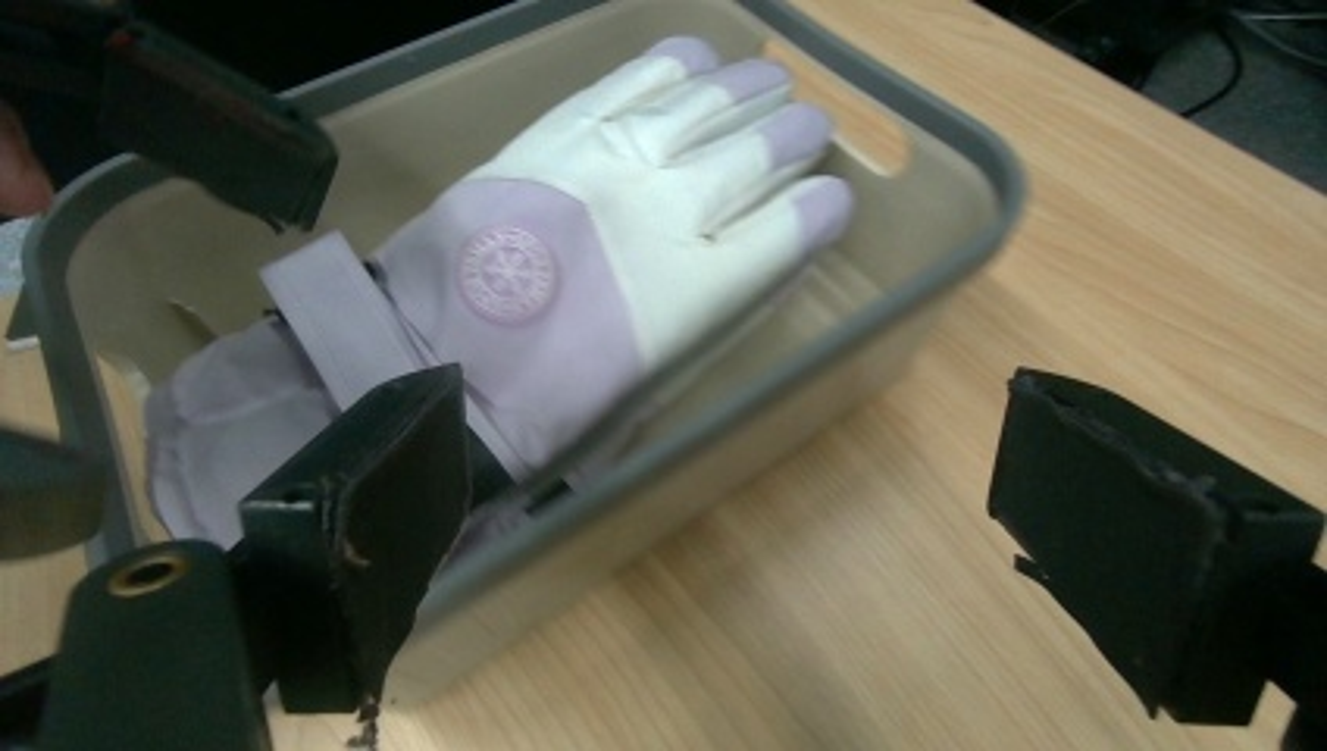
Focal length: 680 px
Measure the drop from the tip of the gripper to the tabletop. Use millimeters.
The tool tip's height over the tabletop is 132 mm.
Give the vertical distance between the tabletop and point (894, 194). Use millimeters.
Point (894, 194) is 52 mm above the tabletop.
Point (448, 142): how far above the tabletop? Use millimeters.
Relative to the tabletop, the height of point (448, 142) is 51 mm.
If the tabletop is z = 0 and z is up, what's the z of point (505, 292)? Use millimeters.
Relative to the tabletop, the height of point (505, 292) is 75 mm.
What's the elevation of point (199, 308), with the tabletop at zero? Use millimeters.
Relative to the tabletop, the height of point (199, 308) is 37 mm.
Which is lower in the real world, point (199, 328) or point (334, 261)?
Of point (199, 328) and point (334, 261), point (199, 328) is lower.
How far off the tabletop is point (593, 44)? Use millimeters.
Relative to the tabletop, the height of point (593, 44) is 67 mm.
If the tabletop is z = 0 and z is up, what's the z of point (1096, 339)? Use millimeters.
Measured up from the tabletop, point (1096, 339) is at 0 mm.
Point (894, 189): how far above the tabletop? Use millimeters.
Point (894, 189) is 54 mm above the tabletop.
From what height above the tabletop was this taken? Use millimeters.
The camera is 230 mm above the tabletop.
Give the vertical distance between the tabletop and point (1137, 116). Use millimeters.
Point (1137, 116) is 0 mm above the tabletop.
